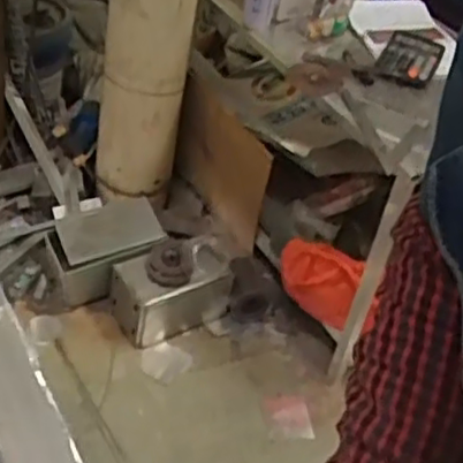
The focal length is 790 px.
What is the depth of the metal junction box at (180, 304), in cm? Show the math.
Edges: (113, 314), (233, 274)
Physical size: about 29.4 cm
Size in pixels = sqrt((233 - 113)^2 + (314 - 274)^2) = 126 px
Distance from the camera = focal length * physical size / size in pixels = 790 * 29.4 / 126 = 184.3 cm
